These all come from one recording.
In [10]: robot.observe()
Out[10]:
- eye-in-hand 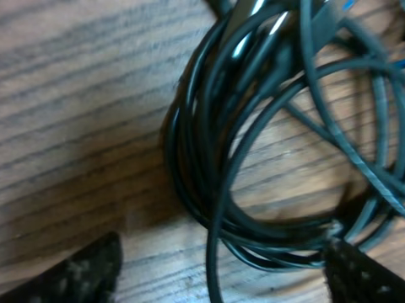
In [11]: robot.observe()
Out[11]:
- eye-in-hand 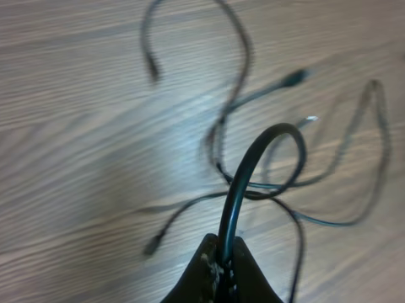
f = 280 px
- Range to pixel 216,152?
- About 34.5 cm.
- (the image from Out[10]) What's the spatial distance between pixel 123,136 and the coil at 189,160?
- About 2.8 cm.
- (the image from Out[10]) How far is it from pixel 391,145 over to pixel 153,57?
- About 11.8 cm.
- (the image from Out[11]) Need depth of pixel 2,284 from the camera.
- About 30.6 cm.
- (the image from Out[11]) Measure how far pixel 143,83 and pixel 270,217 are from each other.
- About 23.3 cm.
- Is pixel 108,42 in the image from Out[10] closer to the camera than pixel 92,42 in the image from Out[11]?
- Yes.
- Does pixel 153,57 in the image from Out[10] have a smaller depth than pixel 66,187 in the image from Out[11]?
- Yes.
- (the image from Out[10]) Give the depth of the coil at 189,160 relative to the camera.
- About 10.5 cm.
